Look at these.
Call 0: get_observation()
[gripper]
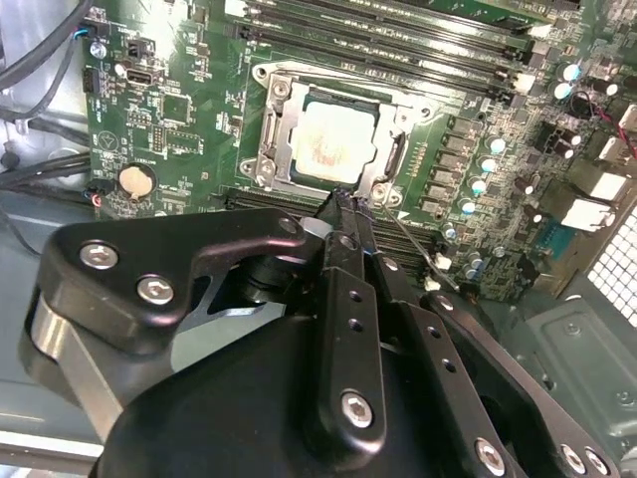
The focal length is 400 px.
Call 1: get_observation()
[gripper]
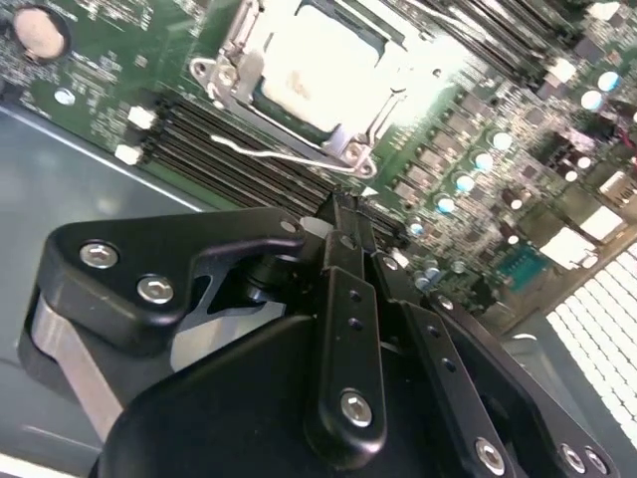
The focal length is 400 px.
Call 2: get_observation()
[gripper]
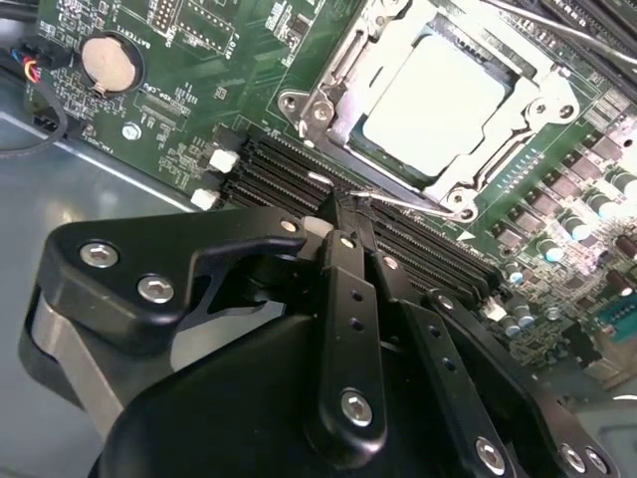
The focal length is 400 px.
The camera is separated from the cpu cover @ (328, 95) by 15.1 cm.
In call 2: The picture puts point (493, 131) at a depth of 15.4 cm.
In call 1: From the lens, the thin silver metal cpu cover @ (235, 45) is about 17.2 cm away.
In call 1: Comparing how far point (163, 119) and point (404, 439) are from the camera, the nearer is point (404, 439).
